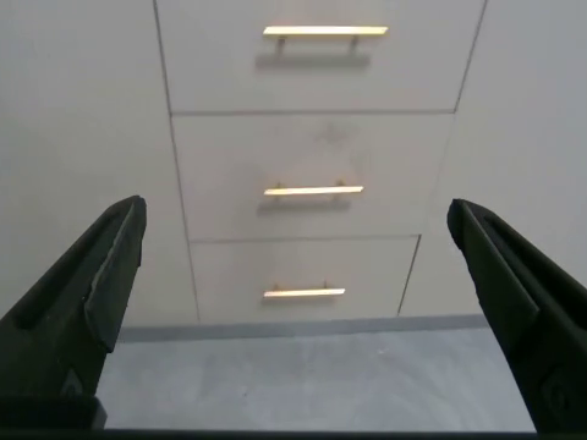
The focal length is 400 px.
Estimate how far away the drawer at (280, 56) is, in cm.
54.1
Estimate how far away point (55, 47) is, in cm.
49.3
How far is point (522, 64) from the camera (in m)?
0.56
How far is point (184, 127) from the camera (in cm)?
57.0
